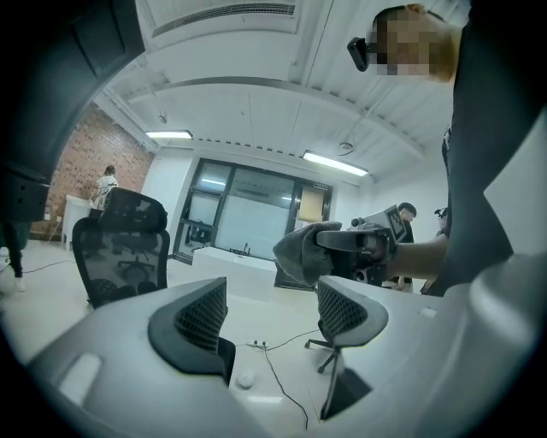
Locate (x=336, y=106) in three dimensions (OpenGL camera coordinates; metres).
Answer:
(0.785, 1.376, -1.232)

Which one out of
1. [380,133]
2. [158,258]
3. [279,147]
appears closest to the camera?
[158,258]

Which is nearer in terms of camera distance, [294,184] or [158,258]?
[158,258]

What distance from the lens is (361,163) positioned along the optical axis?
2.45 metres

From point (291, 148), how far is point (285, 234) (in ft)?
6.52

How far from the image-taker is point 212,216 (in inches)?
120.05

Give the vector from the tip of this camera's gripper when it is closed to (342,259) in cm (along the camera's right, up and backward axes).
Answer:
(10.9, -2.0, -8.9)

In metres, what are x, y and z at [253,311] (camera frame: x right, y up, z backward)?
(-0.297, -1.412, -1.645)

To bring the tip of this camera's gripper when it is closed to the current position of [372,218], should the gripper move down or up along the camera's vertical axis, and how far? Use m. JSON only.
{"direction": "up", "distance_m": 0.049}

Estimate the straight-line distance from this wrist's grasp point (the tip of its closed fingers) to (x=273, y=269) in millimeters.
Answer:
2301

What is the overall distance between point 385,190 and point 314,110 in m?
2.27

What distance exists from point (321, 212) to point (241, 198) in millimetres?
2074

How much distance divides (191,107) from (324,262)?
2.98 metres

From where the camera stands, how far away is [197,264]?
2.00 meters

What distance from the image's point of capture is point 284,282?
113.24 inches

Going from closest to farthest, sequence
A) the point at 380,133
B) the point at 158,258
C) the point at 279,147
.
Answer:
the point at 158,258 → the point at 380,133 → the point at 279,147

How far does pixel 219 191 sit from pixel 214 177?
1.464ft

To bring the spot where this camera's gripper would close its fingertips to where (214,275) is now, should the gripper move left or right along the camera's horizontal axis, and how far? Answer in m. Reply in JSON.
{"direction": "left", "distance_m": 1.024}

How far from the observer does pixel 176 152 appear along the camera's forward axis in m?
2.82

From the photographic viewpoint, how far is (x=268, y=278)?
2.12 m

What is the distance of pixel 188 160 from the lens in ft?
9.24

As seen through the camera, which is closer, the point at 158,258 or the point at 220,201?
the point at 158,258

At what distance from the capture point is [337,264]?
0.20m

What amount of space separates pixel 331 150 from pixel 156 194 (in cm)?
426.7

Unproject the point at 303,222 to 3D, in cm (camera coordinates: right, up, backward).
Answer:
(74.7, -16.0, -313.5)

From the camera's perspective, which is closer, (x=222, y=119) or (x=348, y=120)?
(x=348, y=120)

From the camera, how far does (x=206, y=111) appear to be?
1823 mm
